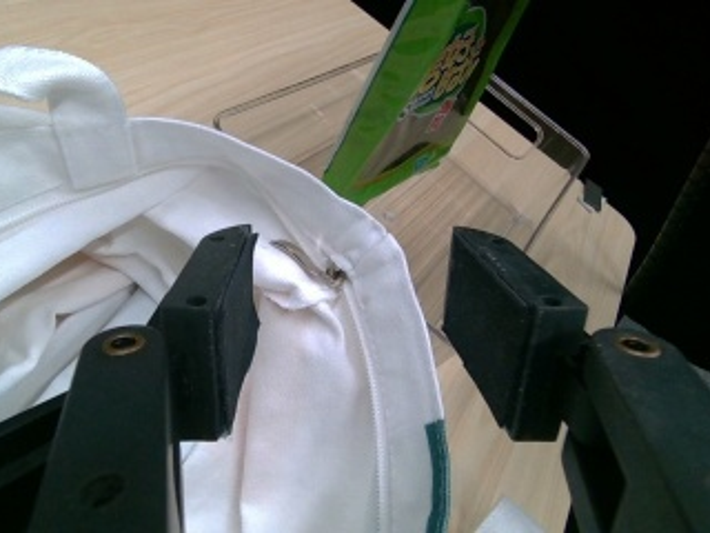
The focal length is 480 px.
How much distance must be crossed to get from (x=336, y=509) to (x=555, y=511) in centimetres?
15.5

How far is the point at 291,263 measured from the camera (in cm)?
19.7

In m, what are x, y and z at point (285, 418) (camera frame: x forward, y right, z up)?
(0.194, -0.029, -0.062)

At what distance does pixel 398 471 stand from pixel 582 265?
1.085ft

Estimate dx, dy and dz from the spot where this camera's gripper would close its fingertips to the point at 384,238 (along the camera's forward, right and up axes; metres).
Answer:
(0.075, 0.010, 0.013)

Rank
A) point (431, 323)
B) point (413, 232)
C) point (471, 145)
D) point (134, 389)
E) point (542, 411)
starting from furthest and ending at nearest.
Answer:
point (471, 145) > point (413, 232) > point (431, 323) > point (542, 411) > point (134, 389)

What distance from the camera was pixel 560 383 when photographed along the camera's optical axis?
0.277 feet

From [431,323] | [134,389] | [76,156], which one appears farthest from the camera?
[431,323]

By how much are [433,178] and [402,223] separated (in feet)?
0.24

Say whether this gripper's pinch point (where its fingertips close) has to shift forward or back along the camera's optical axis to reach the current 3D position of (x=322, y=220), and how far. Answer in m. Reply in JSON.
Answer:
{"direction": "forward", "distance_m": 0.080}

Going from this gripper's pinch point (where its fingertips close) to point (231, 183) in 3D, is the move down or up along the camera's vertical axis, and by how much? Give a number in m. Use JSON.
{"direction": "up", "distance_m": 0.037}

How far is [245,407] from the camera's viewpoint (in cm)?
19.8

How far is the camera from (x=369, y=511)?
169 millimetres

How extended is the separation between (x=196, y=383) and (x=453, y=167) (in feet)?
1.27

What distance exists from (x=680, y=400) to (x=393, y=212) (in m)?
0.30

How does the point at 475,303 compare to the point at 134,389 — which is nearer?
the point at 134,389

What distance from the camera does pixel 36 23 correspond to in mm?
311

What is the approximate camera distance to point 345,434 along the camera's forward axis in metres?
0.19

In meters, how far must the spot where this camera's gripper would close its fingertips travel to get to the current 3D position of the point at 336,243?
0.09

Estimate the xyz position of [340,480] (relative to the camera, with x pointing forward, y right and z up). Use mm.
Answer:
(190, -6, -85)

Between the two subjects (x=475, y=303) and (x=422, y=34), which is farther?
(x=422, y=34)

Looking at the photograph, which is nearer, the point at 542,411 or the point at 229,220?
the point at 542,411

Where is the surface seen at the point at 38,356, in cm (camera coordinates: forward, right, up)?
(18.0, -12.5, -3.5)

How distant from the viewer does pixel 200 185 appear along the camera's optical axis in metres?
0.20

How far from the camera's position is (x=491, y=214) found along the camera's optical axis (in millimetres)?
419

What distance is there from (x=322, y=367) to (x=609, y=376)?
0.435ft

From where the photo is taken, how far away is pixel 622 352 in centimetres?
7.5
